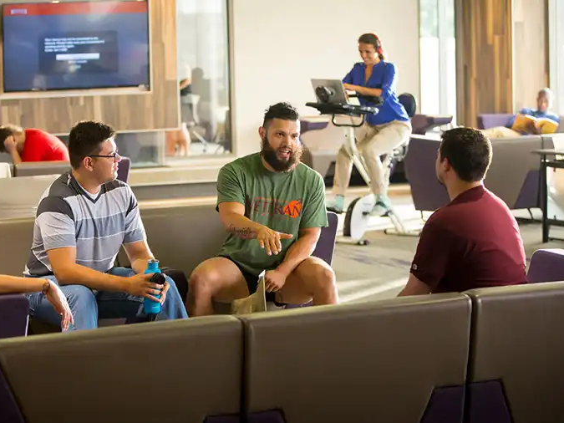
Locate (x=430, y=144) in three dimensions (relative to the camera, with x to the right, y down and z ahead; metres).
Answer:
(1.13, -0.51, 8.25)

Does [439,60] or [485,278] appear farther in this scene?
[439,60]

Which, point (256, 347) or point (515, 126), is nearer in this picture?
point (256, 347)

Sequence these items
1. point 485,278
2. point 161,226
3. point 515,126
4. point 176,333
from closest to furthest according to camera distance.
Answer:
point 176,333
point 485,278
point 161,226
point 515,126

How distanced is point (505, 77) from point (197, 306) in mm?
8641

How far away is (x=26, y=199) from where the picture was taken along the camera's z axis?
533 cm

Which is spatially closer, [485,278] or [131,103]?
[485,278]

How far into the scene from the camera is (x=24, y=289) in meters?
3.42

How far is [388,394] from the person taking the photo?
9.69 feet

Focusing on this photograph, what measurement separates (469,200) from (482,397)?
69cm

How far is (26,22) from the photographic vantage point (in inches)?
422

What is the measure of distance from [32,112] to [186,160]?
1.82 m

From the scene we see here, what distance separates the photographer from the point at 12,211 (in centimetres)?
531

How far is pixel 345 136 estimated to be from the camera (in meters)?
8.30

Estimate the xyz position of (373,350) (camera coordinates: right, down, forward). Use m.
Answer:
(0.24, 0.37, 2.90)

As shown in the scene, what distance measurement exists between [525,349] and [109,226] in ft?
5.60

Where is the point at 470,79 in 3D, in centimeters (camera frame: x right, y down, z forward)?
(216, -151, 1240)

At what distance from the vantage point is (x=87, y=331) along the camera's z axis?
264cm

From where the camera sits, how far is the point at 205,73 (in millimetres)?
11885

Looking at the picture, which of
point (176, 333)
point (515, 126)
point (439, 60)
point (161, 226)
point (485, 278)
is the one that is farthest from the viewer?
point (439, 60)

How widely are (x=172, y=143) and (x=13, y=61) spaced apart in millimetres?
1944

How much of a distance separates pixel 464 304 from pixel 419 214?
22.0 feet

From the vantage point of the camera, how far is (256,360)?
2.77m
